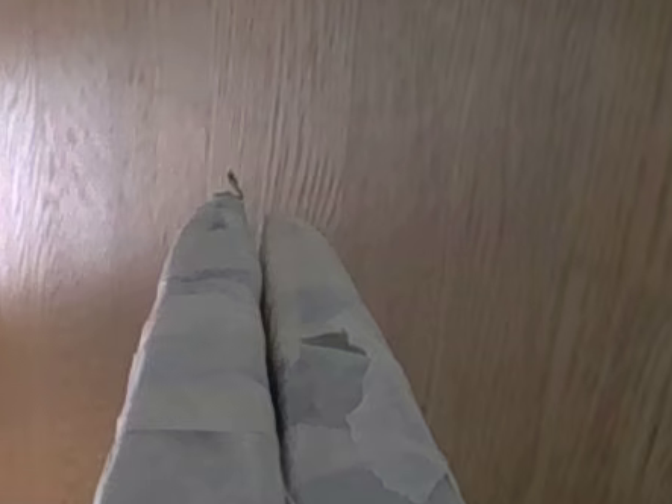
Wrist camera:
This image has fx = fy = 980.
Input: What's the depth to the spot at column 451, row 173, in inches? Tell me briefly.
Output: The camera sees the spot at column 451, row 173 at a depth of 18.0 in.
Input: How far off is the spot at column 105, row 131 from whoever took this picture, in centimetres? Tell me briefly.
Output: From the viewpoint of this photo, the spot at column 105, row 131 is 70.5 cm away.
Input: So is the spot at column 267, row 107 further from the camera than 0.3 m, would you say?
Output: yes
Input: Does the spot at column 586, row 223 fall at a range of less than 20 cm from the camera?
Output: no
